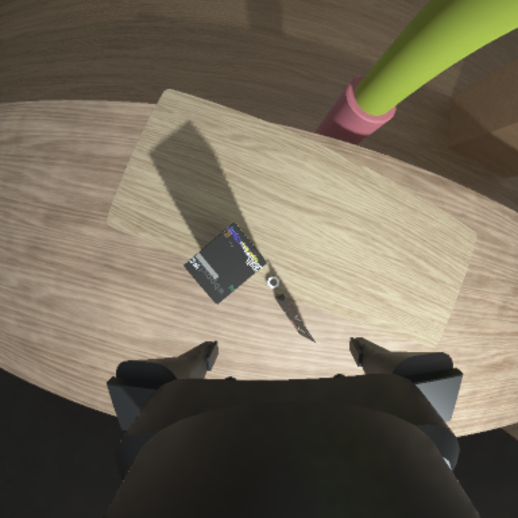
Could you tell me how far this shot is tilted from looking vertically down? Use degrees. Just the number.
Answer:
5
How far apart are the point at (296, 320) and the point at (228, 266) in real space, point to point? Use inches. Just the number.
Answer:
6
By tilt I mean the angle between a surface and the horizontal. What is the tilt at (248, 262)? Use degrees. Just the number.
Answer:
0
